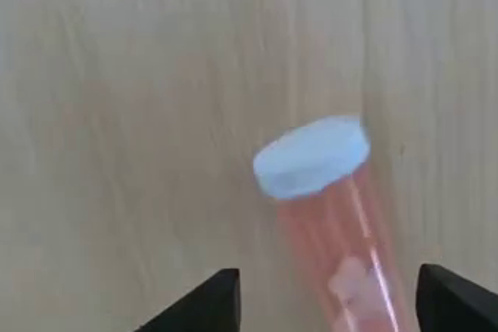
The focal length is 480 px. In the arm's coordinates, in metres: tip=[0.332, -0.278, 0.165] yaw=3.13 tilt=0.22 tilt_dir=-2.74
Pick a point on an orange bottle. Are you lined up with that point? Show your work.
Orange bottle: at (335, 247)
Where the gripper would land: (308, 257)
Error right in the picture: about 0.007 m
Error up in the picture: about 0.003 m
Picture right, in the arm's axes = (cos(yaw), sin(yaw)) = (cos(3.13), sin(3.13)) = (-1.000, 0.012)
Picture up, in the arm's axes = (-sin(yaw), cos(yaw)) = (-0.012, -1.000)
Move = error right * picture right + error up * picture up = 0.007 * (-1.000, 0.012) + 0.003 * (-0.012, -1.000) = (-0.007, -0.003) m
Goal = tip + move = (0.332, -0.278) + (-0.007, -0.003) = (0.325, -0.281) m
Length of the move = sqrt((-0.007)^2 + (-0.003)^2) = 0.008 m
Lined up (within 0.02 m)? 0.008 < 0.02, so yes
